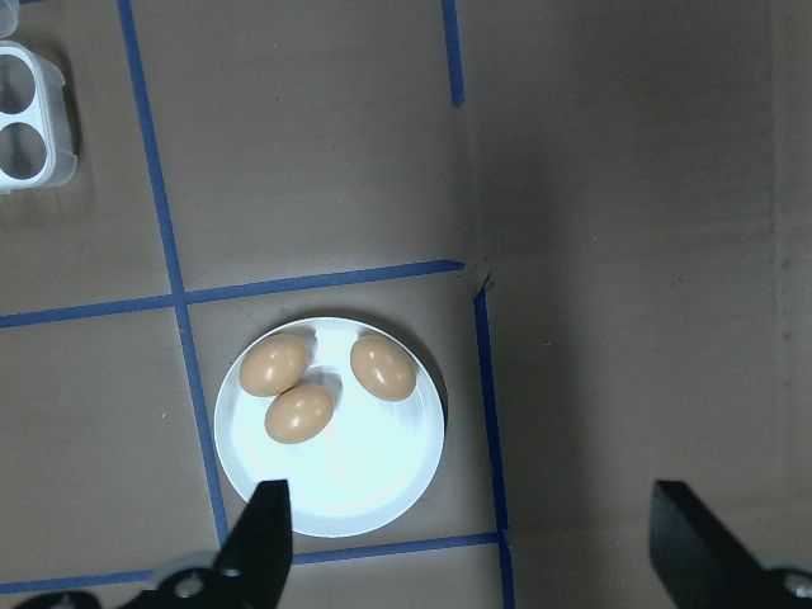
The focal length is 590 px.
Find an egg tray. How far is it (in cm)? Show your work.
Location: (38, 159)
Opposite edges: (38, 56), (38, 187)
Span in the image = 187 - 56 = 131 px
Actual span: about 9.2 cm
Distance from the camera = focal length * actual span / span in the image = 590 * 9.2 / 131 = 41.4 cm
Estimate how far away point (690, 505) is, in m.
0.12
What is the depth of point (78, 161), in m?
0.45
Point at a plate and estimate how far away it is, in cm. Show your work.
Location: (364, 470)
Opposite edges: (232, 364), (427, 485)
Span in the image = sqrt((427 - 232)^2 + (485 - 364)^2) = 229 px
Actual span: about 18.6 cm
Distance from the camera = focal length * actual span / span in the image = 590 * 18.6 / 229 = 47.9 cm
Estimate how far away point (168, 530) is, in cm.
50.3
